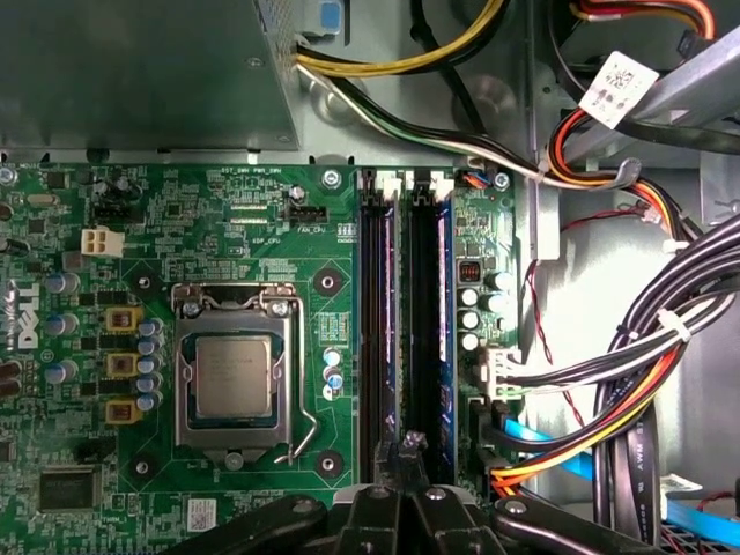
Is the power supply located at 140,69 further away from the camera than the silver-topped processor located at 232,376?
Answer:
No.
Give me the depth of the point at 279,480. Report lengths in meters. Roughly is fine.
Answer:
0.19
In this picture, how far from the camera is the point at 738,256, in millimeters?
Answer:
137
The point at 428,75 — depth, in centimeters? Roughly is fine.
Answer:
21
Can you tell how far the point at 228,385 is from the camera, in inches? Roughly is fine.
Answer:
7
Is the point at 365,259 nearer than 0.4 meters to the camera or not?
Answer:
Yes.
